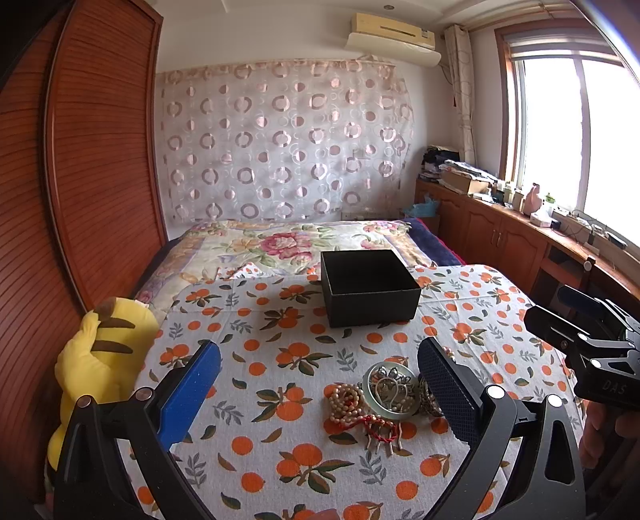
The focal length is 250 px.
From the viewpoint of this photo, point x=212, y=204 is 6.6 ft away.
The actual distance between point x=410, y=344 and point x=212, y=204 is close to 7.0 ft.
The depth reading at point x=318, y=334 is 1.1 ft.
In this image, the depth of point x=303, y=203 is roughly 7.1 ft.
